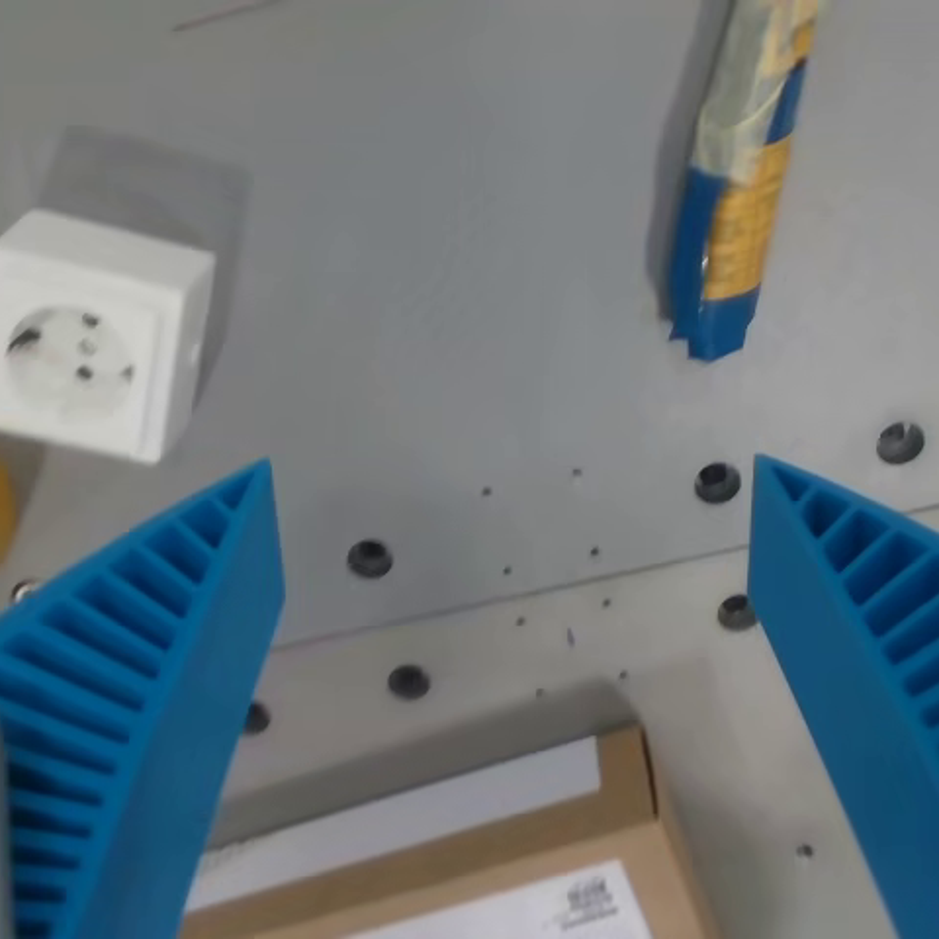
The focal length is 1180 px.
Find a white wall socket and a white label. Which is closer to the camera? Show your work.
White wall socket: at (94, 317), depth ≈ 39.3 cm
White label: at (585, 904), depth ≈ 47.3 cm
Compare the depths: 39.3 < 47.3
Closer to the camera: white wall socket
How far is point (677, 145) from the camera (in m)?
0.407
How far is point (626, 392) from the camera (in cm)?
44.6
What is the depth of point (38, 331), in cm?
39.8
